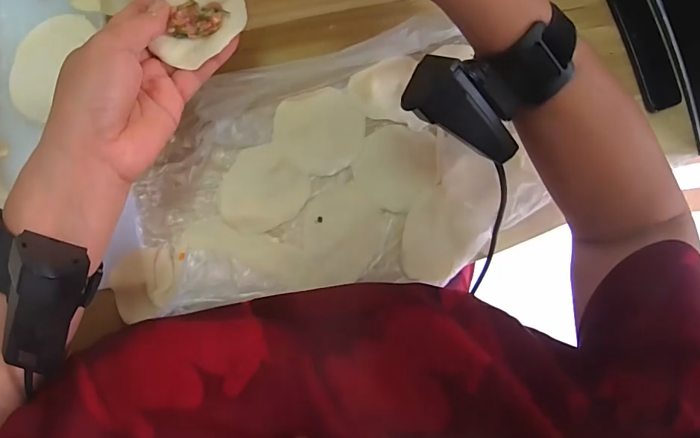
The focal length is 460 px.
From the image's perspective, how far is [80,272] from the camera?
7.17 inches

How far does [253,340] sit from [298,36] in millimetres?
247

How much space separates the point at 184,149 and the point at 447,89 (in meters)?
0.200

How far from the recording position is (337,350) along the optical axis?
24.0 cm

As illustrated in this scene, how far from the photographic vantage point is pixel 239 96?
1.052 ft

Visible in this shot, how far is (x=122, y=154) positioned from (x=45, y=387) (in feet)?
0.463

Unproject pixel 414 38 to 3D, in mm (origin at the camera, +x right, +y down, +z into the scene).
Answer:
(54, -133, 327)

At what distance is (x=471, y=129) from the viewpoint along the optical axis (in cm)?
24.7

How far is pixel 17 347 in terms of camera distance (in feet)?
0.574

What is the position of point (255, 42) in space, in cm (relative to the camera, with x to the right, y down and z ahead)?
(-7.4, -14.5, 35.3)

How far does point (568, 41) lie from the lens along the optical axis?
21.5 cm

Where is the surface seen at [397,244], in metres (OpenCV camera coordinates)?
(0.038, 0.020, 0.359)

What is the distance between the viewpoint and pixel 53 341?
0.187 meters

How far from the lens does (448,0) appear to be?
0.211 m

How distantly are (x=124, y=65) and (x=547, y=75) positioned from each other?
22.5cm

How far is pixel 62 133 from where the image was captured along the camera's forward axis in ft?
0.637
